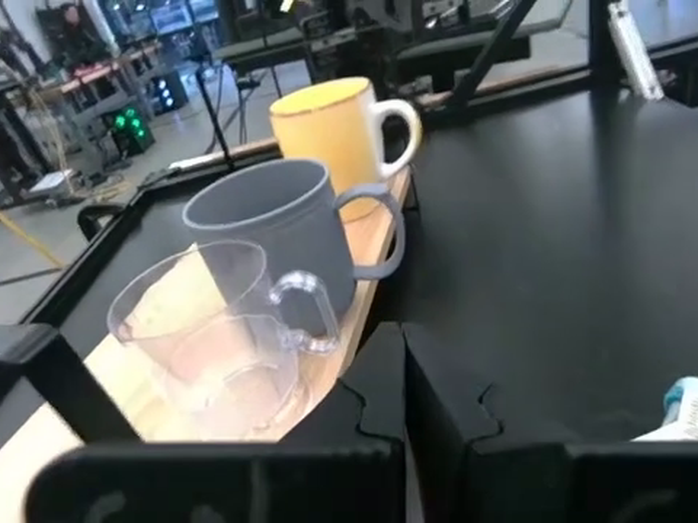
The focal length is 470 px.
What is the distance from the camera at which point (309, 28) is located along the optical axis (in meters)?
0.51

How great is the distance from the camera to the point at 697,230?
339mm

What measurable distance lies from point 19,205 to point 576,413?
4.68 m

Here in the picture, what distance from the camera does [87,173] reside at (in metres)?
4.19

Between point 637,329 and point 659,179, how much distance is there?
214 mm

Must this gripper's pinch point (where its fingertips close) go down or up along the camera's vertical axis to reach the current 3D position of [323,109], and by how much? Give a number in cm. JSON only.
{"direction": "up", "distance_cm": 13.7}

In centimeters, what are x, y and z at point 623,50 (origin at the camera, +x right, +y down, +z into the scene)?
(37.8, -29.2, 63.8)

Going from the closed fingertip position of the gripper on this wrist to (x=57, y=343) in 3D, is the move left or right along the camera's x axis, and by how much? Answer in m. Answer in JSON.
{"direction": "left", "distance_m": 0.076}

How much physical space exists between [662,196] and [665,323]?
0.561 ft

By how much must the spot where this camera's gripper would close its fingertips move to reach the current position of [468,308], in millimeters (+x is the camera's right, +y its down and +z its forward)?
(71, 13, 217)

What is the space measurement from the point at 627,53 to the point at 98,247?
75.5cm

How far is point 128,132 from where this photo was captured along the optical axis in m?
4.34

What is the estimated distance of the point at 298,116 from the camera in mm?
369

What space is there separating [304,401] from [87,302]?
384 millimetres

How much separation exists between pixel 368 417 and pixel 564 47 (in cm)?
98.1

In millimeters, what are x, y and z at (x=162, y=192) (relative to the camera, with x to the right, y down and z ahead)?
(-302, -111, 766)

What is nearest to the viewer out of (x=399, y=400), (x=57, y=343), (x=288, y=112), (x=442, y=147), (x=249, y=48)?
(x=399, y=400)

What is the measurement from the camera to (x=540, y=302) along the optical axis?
314 millimetres

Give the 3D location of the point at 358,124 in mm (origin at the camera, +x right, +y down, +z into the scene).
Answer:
(8, -110, 377)

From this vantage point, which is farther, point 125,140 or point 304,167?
point 125,140

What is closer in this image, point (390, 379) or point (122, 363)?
point (390, 379)

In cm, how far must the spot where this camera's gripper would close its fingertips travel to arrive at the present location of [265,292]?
11.2

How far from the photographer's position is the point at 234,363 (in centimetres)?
20.8

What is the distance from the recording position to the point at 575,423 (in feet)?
0.75

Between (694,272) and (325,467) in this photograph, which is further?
(694,272)

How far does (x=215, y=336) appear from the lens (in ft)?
0.65

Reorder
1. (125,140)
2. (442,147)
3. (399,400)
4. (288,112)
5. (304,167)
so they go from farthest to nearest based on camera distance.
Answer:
(125,140), (442,147), (288,112), (304,167), (399,400)
